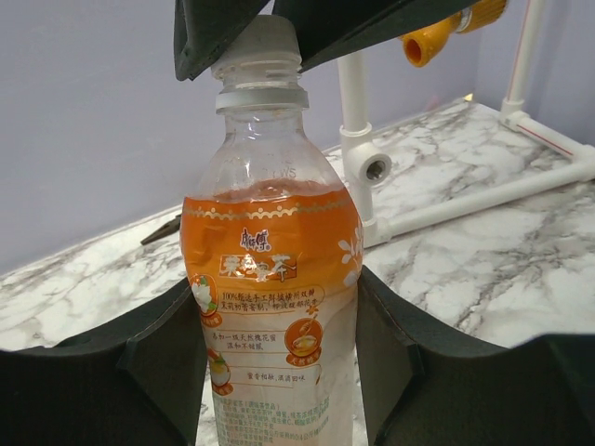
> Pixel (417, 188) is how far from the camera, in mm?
577 millimetres
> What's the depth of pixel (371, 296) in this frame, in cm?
10.8 centimetres
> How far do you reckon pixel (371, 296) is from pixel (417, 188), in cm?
50.4 centimetres
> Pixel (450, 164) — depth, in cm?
60.9 centimetres
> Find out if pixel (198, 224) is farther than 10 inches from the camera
no
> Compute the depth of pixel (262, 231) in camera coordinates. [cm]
10.2 centimetres
